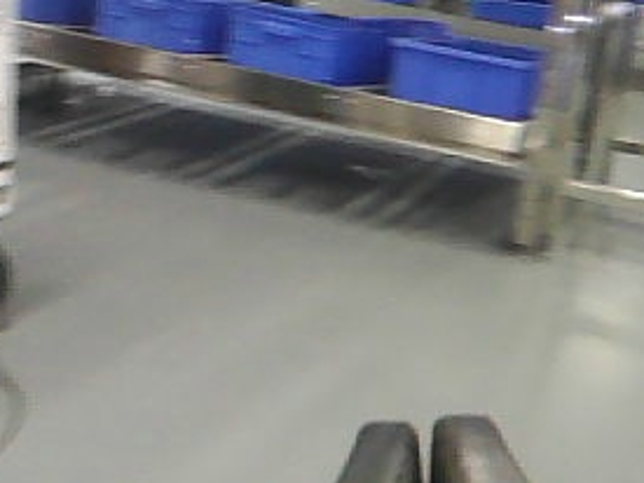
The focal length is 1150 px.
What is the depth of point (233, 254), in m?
2.714
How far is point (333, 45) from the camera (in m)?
2.880
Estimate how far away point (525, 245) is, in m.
2.943
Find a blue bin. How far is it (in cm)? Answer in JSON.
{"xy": [485, 78], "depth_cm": 274.9}
